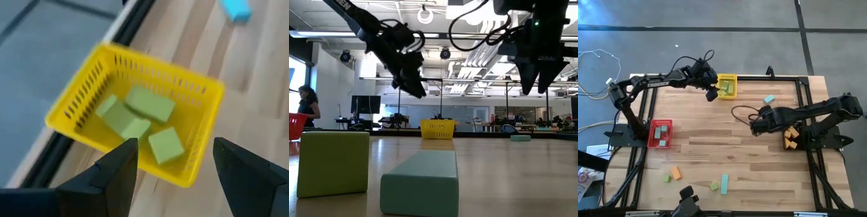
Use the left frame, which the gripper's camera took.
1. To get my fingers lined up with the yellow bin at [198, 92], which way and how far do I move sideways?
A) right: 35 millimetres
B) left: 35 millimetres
A
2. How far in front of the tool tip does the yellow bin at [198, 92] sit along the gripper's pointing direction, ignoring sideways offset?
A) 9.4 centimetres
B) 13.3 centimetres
B
